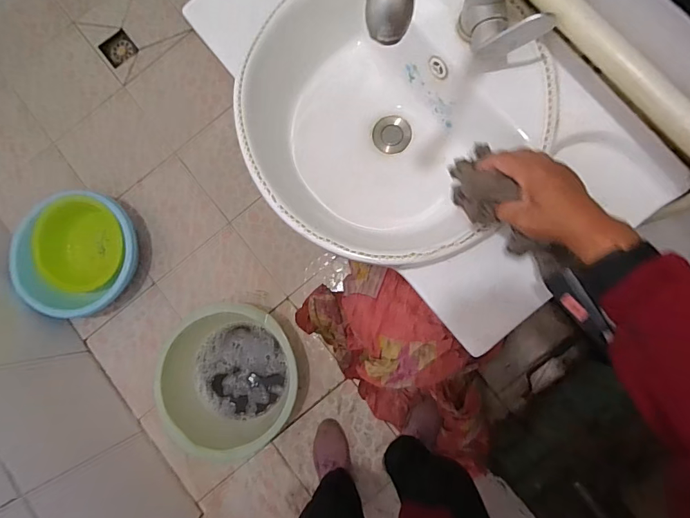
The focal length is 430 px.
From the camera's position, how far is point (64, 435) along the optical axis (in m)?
0.990

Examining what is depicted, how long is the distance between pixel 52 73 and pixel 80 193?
1.609 feet

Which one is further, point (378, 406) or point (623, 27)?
point (378, 406)

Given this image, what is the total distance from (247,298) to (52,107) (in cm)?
91.0

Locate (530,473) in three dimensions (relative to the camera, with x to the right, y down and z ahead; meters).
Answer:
(0.345, 0.399, 0.796)

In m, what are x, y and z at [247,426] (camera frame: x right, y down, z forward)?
(-0.275, 0.472, 1.204)

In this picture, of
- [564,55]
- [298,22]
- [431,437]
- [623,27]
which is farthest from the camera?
[431,437]

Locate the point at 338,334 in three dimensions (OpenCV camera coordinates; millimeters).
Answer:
(-20, 219, 1234)

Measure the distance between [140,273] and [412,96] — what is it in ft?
3.278

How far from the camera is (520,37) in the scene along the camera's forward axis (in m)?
0.471

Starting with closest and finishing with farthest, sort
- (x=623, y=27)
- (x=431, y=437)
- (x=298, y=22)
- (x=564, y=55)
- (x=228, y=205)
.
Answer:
1. (x=623, y=27)
2. (x=564, y=55)
3. (x=298, y=22)
4. (x=431, y=437)
5. (x=228, y=205)

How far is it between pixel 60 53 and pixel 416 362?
1.488 metres

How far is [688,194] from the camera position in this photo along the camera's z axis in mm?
517

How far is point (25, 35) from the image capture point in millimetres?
1420

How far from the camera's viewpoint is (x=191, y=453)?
1.221 meters

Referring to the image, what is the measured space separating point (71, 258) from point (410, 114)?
1086mm

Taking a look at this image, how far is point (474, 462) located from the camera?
113.4 cm

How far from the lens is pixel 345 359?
125.2 centimetres

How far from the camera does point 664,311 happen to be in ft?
1.094

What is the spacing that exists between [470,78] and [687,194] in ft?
0.983

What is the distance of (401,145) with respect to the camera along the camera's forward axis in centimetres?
68.7

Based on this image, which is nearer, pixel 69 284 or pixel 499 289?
pixel 499 289
